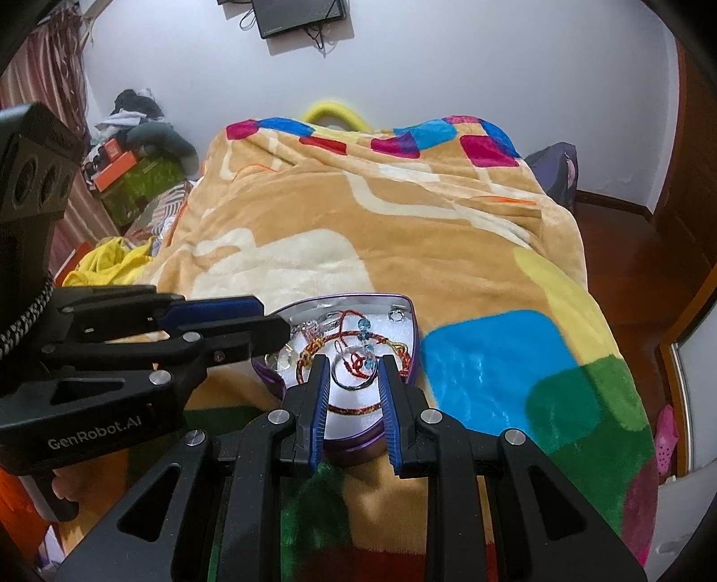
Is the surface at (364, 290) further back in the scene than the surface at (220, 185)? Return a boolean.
false
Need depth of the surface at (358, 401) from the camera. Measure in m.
0.130 m
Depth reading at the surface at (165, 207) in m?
0.900 m
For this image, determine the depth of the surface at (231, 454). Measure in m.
0.064 m
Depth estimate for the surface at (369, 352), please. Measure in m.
0.154 m
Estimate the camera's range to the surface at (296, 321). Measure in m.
0.173 m
